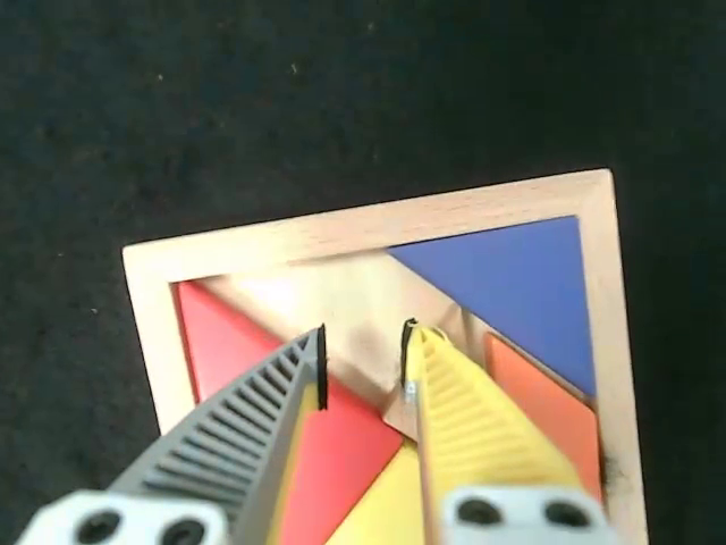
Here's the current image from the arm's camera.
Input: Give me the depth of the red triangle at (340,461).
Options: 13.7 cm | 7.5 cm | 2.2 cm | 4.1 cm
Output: 13.7 cm
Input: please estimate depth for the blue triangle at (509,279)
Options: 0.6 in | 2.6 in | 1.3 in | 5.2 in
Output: 5.2 in
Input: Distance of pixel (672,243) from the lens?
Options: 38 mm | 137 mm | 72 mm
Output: 137 mm
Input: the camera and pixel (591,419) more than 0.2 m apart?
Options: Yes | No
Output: No
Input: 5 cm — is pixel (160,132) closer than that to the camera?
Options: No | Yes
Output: No
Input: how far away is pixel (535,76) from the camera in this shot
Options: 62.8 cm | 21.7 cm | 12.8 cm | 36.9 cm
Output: 12.8 cm
